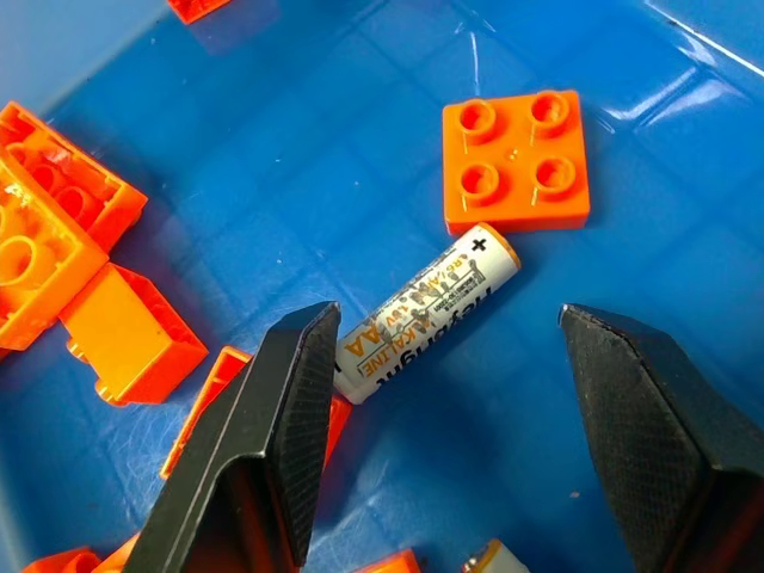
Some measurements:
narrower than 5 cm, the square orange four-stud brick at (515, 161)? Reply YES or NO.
YES
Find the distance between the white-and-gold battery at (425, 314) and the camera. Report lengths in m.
Approximately 0.102 m.
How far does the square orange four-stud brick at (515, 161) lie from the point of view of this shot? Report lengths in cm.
That's 10.9 cm.
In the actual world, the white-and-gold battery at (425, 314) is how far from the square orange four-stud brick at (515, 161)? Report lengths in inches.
Estimated: 1.6 in.
